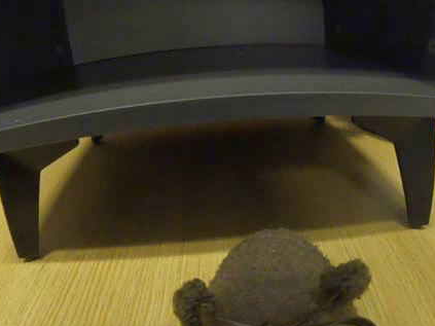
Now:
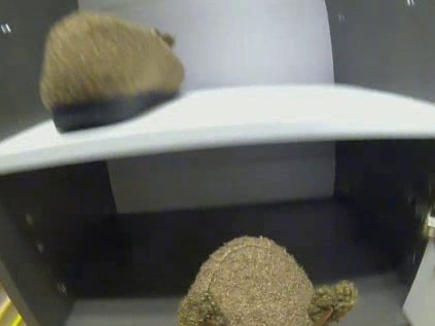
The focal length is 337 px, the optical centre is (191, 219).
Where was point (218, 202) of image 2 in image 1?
[192, 43]
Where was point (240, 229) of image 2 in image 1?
[218, 53]
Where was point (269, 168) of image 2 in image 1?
[249, 4]
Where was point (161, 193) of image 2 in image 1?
[125, 36]
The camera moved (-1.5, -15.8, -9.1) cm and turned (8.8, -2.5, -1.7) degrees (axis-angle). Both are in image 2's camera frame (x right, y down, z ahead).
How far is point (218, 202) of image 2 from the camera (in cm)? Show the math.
Match in image 1: (192, 43)
Lens distortion: too large to triangulate
Depth by eye ≈ 47.9 cm
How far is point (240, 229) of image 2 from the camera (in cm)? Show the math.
Match in image 1: (218, 53)
Lens distortion: too large to triangulate
Depth by eye ≈ 41.6 cm
